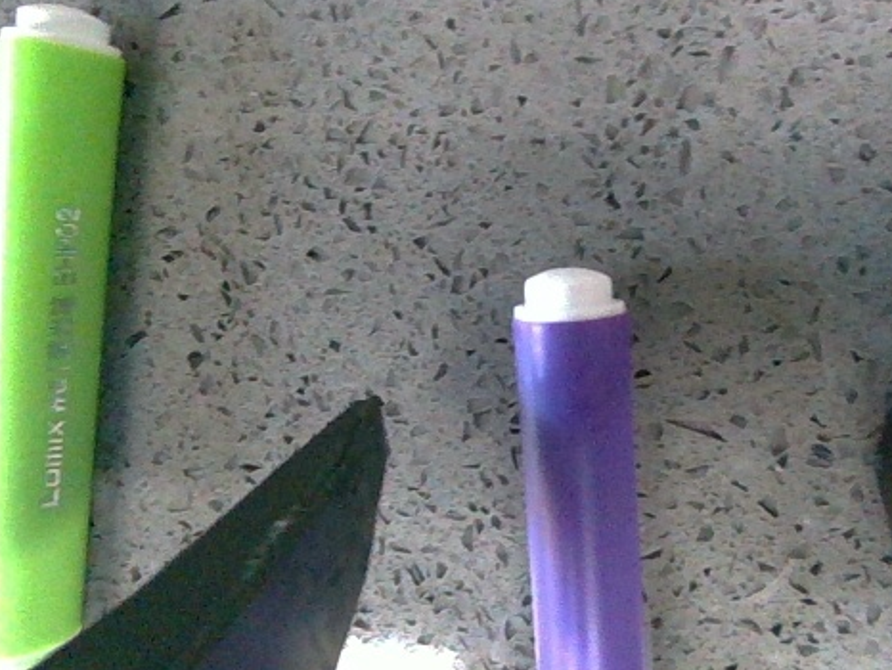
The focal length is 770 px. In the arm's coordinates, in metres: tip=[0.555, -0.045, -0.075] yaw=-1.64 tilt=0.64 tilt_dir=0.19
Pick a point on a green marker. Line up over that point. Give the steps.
Green marker: at (58, 60)
Spot straight below the gripper: (619, 432)
Error right in the picture ≈ -0.082 m
Error up in the picture ≈ 0.051 m
Picture right, in the arm's axes = (cos(yaw), sin(yaw)) = (cos(-1.64), sin(-1.64)) = (-0.069, -0.998)
Picture up, in the arm's axes = (-sin(yaw), cos(yaw)) = (0.998, -0.069)
Move = error right · picture right + error up · picture up = -0.082 · (-0.069, -0.998) + 0.051 · (0.998, -0.069) = (0.057, 0.078) m
Target = tip + move = (0.555, -0.045) + (0.057, 0.078) = (0.612, 0.033) m
Length of the move = √(0.057² + 0.078²) = 0.097 m
Lined up before moving (within 0.02 m)? 0.097 ≥ 0.02, so no
